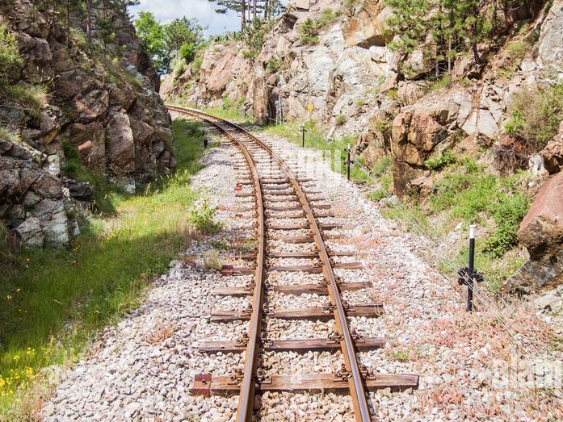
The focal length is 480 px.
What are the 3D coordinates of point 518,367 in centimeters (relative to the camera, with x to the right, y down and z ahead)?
(307, 202, 610)

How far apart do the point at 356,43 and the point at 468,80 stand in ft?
49.6

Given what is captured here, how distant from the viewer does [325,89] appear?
95.7 feet

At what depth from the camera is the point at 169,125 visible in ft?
76.5

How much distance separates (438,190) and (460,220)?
1886mm

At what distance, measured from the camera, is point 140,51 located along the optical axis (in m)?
30.5

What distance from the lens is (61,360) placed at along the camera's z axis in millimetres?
7013

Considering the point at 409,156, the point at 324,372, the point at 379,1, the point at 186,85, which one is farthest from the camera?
the point at 186,85

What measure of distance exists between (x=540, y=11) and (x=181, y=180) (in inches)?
510

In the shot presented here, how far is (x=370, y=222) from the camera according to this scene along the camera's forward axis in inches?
500

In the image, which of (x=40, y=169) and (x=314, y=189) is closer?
(x=40, y=169)

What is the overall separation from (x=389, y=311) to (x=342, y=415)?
8.67 feet

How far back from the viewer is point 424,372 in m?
6.12

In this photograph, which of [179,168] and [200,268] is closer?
[200,268]

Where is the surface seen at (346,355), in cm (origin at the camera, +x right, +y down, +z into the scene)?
(87, 192, 639)

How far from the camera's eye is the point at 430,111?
13732 millimetres

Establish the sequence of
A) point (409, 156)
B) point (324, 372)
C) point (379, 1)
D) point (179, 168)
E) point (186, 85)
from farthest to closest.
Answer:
point (186, 85), point (379, 1), point (179, 168), point (409, 156), point (324, 372)

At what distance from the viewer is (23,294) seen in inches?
342

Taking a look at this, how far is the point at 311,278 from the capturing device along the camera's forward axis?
909cm

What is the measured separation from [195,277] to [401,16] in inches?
531

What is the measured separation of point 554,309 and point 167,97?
189 ft

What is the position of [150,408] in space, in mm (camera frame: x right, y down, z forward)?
(-1501, 2285, 5637)

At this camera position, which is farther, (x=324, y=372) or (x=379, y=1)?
(x=379, y=1)
